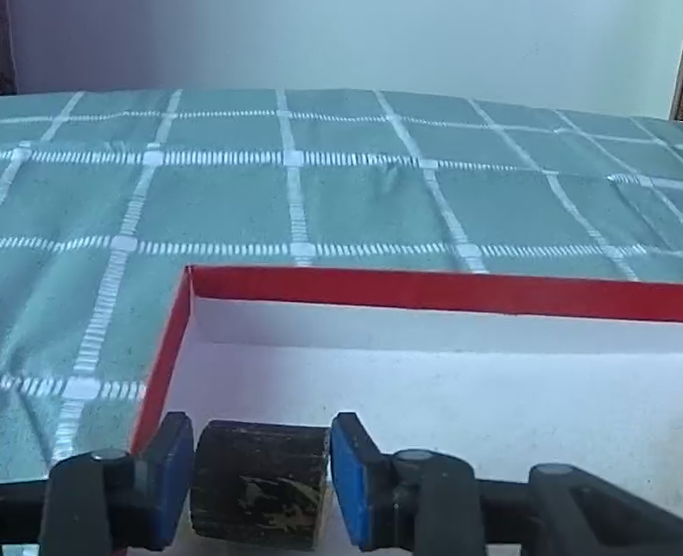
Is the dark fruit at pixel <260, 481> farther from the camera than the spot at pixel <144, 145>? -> no
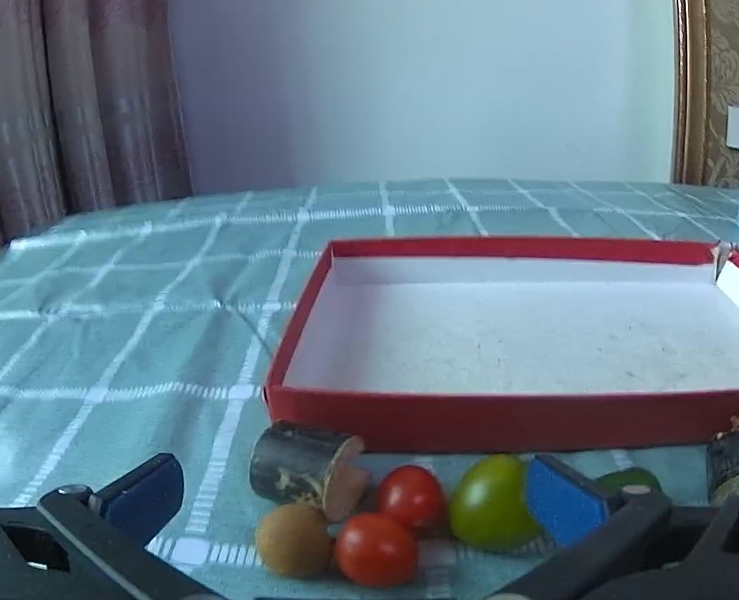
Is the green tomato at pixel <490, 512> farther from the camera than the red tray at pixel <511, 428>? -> no
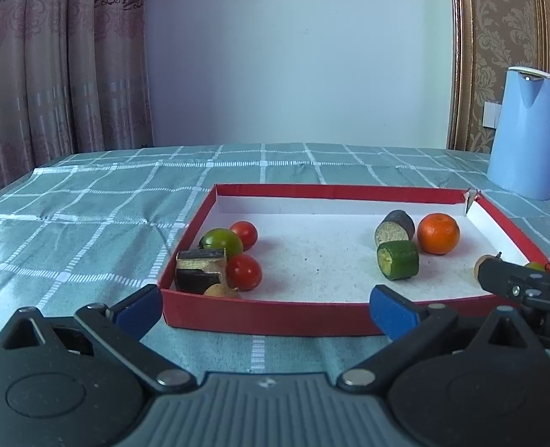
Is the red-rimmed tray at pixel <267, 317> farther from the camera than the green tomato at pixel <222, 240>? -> no
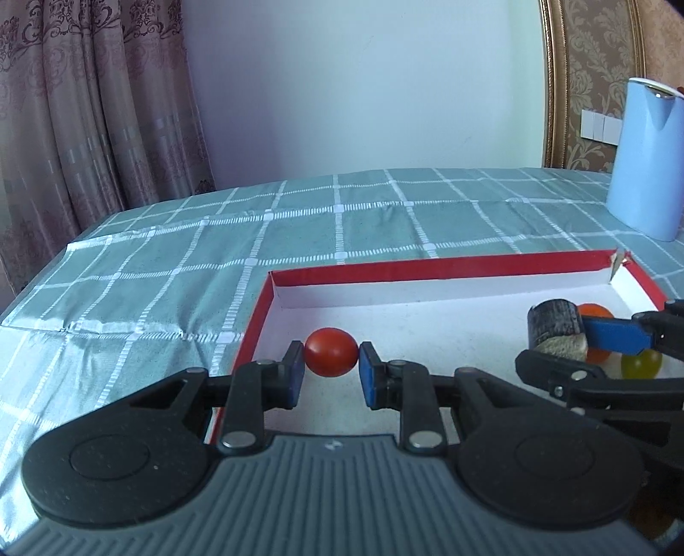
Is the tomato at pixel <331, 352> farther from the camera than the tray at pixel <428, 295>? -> no
